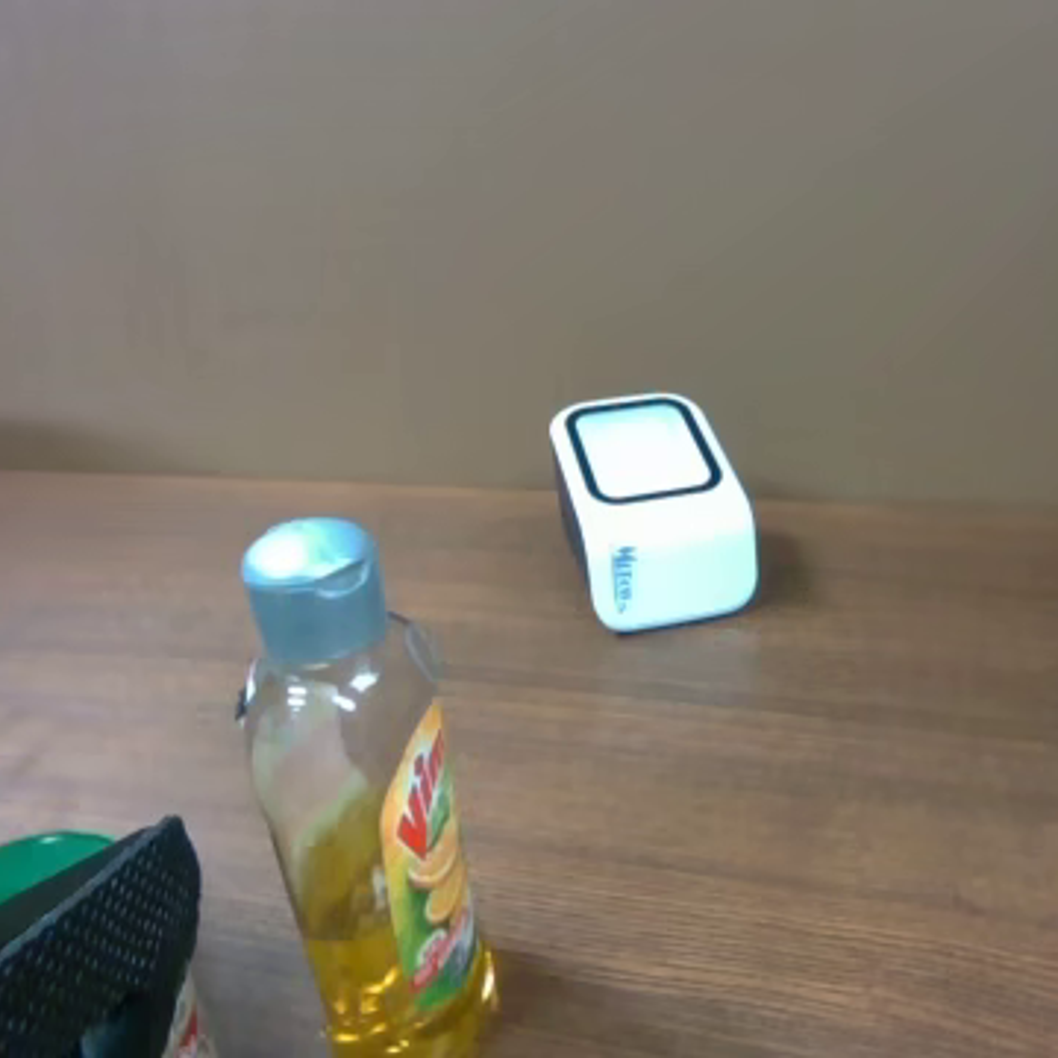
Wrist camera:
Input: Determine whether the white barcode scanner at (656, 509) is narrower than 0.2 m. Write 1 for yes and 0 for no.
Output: 1
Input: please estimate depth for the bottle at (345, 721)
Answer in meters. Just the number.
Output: 0.23
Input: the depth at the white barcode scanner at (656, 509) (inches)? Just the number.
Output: 19
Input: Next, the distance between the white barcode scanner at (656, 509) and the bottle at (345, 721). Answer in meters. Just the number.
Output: 0.27
